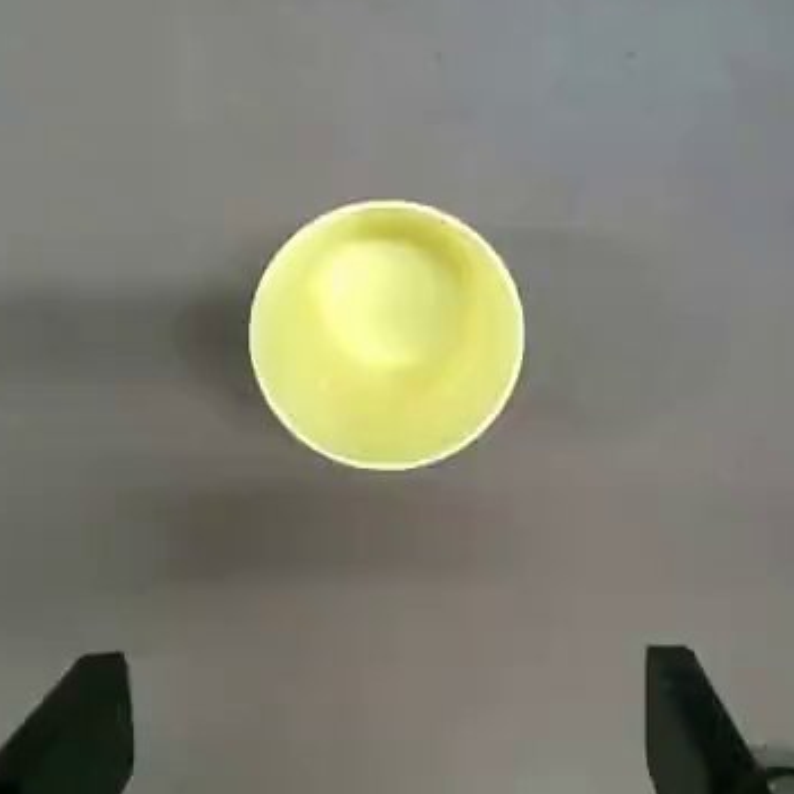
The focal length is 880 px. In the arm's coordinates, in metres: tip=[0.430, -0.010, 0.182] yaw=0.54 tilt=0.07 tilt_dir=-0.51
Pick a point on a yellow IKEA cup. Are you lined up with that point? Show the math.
Yellow IKEA cup: at (390, 340)
Going straight down, the gripper lands at: (403, 478)
Gap right in the picture ~ -0.005 m
Gap up in the picture ~ 0.028 m
Picture right, in the arm's axes = (cos(yaw), sin(yaw)) = (cos(0.54), sin(0.54)) = (0.858, 0.514)
Picture up, in the arm's axes = (-sin(yaw), cos(yaw)) = (-0.514, 0.858)
Move = gap right * picture right + gap up * picture up = -0.005 * (0.858, 0.514) + 0.028 * (-0.514, 0.858) = (-0.019, 0.021) m
Goal = tip + move = (0.430, -0.010) + (-0.019, 0.021) = (0.411, 0.011) m
Length of the move = sqrt((-0.019)**2 + 0.021**2) = 0.028 m
Lined up (within 0.02 m)? 0.028 >= 0.02, so no
